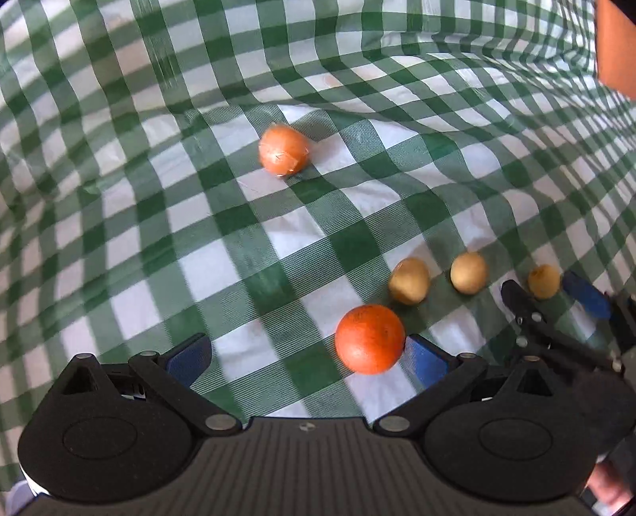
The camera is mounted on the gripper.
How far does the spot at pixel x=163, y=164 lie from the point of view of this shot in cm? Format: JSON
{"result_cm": 22.0}
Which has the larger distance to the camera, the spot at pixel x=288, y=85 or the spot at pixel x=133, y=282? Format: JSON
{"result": "spot at pixel x=288, y=85"}
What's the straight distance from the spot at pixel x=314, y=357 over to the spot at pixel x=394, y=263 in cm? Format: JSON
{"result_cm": 7.5}
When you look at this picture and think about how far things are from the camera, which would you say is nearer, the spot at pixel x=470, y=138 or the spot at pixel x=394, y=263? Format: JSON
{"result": "spot at pixel x=394, y=263"}
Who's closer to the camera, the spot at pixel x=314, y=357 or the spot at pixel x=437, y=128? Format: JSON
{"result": "spot at pixel x=314, y=357"}
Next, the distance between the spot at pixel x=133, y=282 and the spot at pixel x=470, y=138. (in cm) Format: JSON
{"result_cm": 30.1}
